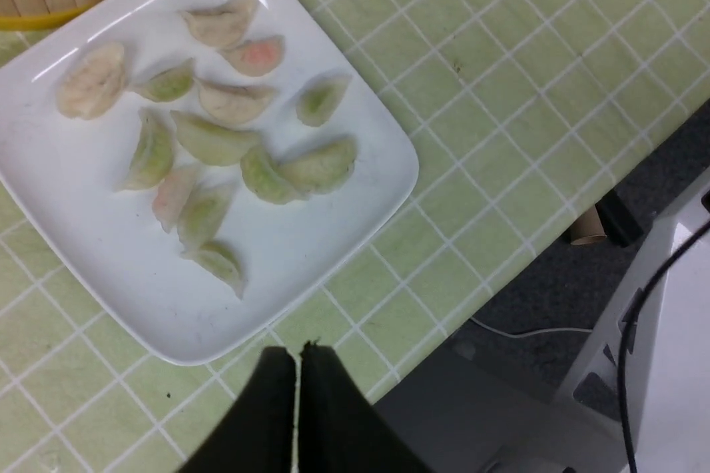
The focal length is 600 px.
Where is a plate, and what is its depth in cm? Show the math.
Position in the image: (60, 157)
Endpoints: (60, 257), (331, 42)
Span in the image = √((331 - 60)² + (257 - 42)²) = 346 px
Real span ≈ 23.8 cm
Depth = focal length · real span / span in the image = 600 · 23.8 / 346 = 41.3 cm
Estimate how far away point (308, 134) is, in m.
0.43
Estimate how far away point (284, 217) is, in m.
0.42
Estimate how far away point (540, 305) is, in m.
1.29
